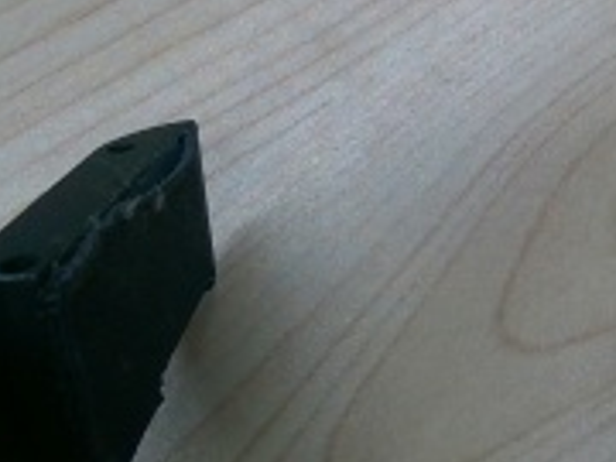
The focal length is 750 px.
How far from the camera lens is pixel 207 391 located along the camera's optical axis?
0.101 metres

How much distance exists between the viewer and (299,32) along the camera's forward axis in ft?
0.393

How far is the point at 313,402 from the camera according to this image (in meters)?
0.098

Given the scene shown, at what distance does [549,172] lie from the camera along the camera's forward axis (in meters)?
0.104

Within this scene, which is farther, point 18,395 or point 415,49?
point 415,49

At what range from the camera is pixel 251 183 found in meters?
0.111

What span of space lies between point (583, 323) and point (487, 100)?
0.120ft

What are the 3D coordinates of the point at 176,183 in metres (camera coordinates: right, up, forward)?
(-0.014, 0.005, 0.085)

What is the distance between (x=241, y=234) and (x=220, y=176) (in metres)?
0.010

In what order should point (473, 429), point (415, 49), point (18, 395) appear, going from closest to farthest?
point (18, 395)
point (473, 429)
point (415, 49)

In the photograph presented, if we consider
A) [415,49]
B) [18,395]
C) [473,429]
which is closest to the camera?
[18,395]

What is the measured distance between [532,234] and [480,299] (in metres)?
0.012

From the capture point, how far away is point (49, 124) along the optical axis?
0.120 metres

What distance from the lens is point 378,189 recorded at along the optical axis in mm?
107

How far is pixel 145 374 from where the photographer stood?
0.262 feet

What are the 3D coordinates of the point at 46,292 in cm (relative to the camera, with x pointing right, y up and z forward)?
(-2.1, -0.5, 6.5)

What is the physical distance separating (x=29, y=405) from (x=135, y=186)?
0.074ft

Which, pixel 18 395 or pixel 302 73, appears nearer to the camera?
pixel 18 395

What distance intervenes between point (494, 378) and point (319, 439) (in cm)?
2.4

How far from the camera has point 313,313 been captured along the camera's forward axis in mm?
103

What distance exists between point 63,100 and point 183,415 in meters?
0.053

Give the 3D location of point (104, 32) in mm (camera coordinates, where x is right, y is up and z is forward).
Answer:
(-32, 32, 125)

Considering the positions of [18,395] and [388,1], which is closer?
[18,395]
